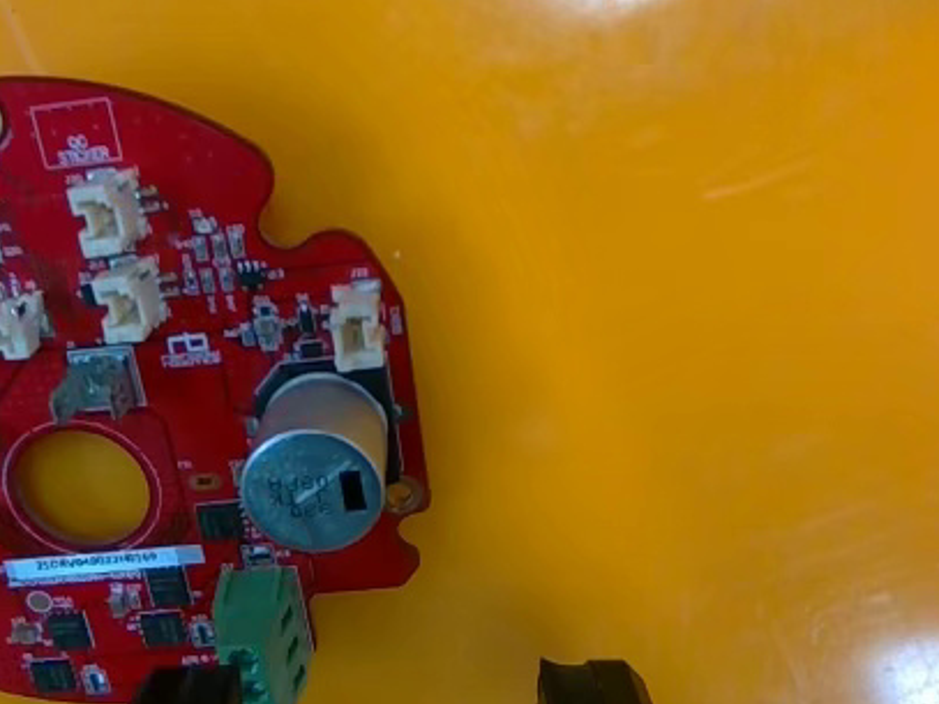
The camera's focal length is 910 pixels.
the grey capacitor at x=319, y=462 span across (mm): 16
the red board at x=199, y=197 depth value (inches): 4.2
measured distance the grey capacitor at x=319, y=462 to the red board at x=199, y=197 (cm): 3.4
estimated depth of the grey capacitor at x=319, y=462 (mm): 100
